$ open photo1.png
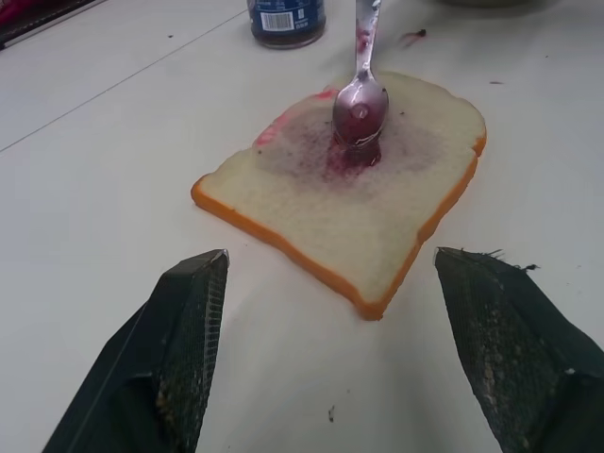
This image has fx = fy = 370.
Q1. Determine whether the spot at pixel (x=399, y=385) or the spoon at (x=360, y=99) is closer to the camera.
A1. spot at pixel (x=399, y=385)

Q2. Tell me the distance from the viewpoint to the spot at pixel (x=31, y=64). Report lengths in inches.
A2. 12.4

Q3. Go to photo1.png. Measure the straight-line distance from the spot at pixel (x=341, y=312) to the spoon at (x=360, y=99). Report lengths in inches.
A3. 3.6

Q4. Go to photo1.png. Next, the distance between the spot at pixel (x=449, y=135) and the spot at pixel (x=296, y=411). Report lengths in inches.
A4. 5.7

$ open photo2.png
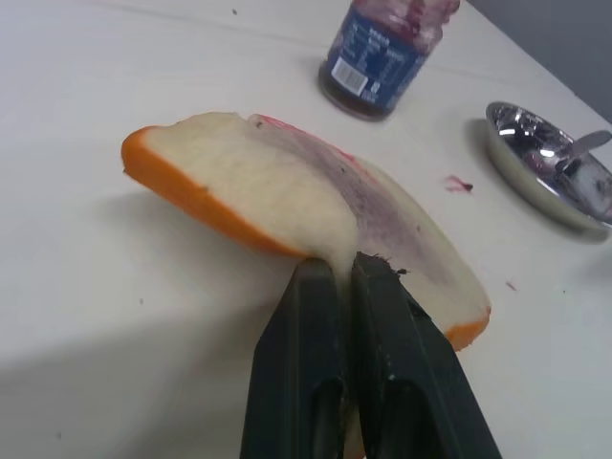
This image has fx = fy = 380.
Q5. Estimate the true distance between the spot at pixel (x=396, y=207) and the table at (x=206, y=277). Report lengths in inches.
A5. 3.6

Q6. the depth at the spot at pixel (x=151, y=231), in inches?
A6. 5.0

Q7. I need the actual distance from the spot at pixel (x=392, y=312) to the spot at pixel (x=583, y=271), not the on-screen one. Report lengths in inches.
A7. 9.8

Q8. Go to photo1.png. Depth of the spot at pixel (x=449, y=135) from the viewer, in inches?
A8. 7.2

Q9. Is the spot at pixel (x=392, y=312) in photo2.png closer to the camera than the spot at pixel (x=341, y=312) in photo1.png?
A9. yes

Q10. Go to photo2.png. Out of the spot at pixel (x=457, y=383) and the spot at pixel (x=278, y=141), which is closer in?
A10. spot at pixel (x=457, y=383)

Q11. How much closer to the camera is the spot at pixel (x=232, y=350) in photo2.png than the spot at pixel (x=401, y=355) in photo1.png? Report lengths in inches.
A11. 0.8

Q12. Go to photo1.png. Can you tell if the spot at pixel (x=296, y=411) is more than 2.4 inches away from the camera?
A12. yes

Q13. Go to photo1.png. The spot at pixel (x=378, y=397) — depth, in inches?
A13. 4.9

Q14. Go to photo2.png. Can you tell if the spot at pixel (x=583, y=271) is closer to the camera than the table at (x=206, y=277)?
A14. no

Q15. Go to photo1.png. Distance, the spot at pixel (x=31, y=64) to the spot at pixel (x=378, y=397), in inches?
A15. 14.7

